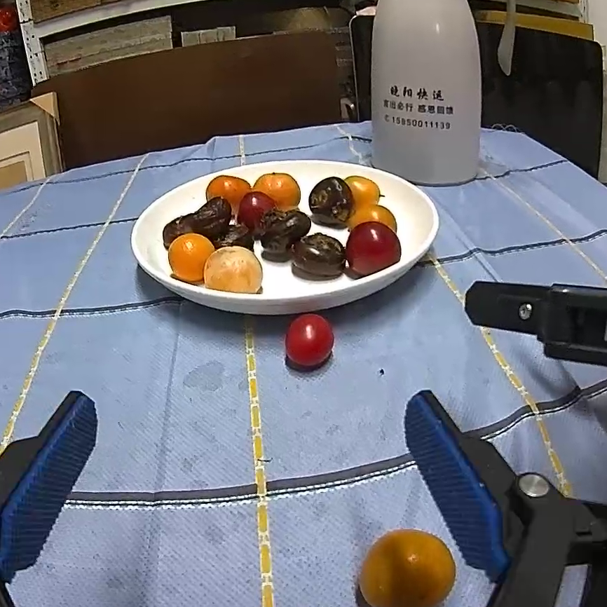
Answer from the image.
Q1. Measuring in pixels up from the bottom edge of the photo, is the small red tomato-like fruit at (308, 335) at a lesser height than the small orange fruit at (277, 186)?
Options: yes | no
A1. yes

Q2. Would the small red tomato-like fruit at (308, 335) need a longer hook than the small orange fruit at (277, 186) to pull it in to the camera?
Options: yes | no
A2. no

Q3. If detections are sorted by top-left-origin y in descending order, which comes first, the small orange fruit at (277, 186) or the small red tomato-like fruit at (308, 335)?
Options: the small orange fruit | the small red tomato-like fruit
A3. the small red tomato-like fruit

